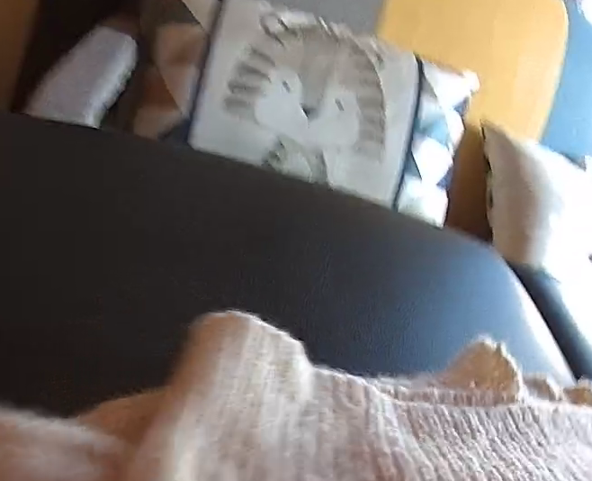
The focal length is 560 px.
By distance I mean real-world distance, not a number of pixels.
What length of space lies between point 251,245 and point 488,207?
74.4cm

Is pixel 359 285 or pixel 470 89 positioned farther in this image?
pixel 470 89

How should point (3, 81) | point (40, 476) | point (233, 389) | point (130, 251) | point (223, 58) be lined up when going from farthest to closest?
1. point (3, 81)
2. point (223, 58)
3. point (130, 251)
4. point (233, 389)
5. point (40, 476)

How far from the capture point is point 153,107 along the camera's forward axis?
79.4 centimetres

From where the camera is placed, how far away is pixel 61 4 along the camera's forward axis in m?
0.878

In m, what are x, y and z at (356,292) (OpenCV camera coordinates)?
(0.037, 0.030, 0.335)

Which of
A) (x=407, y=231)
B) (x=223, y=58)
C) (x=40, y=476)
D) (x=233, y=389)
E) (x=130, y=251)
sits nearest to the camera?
(x=40, y=476)

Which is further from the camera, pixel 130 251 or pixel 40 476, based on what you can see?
pixel 130 251

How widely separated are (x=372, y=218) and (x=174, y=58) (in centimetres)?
48.9

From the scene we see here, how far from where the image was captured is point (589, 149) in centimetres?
108.3

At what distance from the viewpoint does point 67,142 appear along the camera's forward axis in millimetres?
376

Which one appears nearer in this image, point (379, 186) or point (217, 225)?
point (217, 225)

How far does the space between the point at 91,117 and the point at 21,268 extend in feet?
0.982

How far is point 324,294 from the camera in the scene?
320mm

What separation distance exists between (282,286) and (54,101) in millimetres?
327

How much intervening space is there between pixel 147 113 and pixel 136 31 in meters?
0.163

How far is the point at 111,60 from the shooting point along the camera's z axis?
64.3 cm

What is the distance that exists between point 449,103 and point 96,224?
73.5 centimetres

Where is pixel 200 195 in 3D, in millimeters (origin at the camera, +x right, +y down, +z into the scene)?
(-63, -31, 368)

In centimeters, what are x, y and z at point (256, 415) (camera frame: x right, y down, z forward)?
(-1.2, 5.6, 17.1)

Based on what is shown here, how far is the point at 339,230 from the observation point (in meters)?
0.399

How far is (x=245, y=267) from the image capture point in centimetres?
31.3

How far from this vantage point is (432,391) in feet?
0.747
